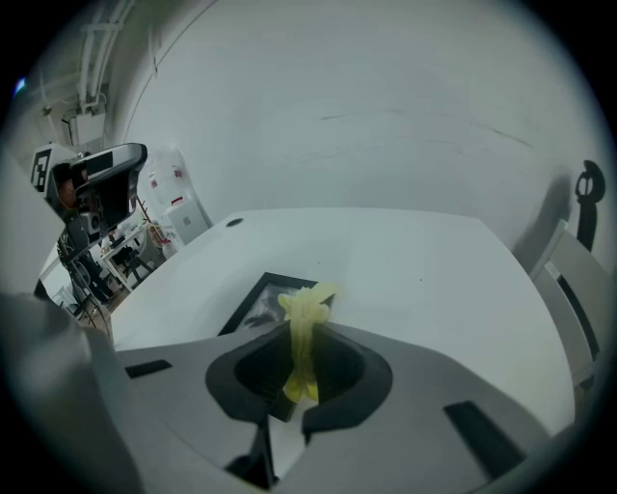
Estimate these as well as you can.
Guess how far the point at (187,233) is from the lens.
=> 101.7 centimeters.
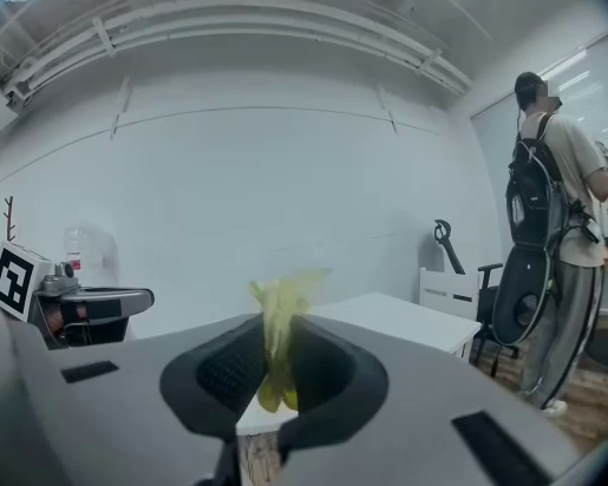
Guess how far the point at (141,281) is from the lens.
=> 88.7 centimeters.
